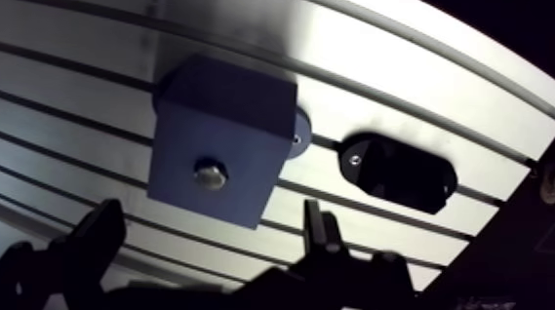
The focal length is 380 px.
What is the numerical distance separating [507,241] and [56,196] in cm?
203.9

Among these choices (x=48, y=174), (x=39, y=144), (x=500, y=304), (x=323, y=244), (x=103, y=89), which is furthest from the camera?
(x=500, y=304)

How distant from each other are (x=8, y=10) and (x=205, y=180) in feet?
0.715

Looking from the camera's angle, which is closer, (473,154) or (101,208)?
(101,208)

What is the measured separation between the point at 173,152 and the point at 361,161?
139mm

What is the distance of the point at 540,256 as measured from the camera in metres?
1.768

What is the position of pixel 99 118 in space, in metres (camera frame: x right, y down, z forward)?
(-0.146, -0.031, 0.281)

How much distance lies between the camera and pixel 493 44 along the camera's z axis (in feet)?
0.716

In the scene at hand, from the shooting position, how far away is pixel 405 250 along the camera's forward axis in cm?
34.3

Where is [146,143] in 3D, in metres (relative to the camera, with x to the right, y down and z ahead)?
(-0.108, -0.010, 0.296)

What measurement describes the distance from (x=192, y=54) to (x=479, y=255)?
2.003 metres

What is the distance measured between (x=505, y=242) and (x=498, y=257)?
133 millimetres

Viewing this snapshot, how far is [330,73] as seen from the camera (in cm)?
25.3

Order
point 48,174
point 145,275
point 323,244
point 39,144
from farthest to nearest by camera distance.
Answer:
point 145,275
point 48,174
point 39,144
point 323,244

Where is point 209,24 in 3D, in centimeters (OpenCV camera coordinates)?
(-4.4, -8.5, 23.1)

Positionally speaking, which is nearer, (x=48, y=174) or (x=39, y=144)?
(x=39, y=144)

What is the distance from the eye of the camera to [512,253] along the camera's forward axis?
1.749 m

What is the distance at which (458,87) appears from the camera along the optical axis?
0.789 ft

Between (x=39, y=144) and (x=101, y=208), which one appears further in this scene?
(x=39, y=144)

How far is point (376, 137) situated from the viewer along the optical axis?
267mm

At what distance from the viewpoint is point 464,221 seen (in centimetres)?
31.6

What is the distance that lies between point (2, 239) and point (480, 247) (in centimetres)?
199.5

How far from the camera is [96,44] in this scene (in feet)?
0.795
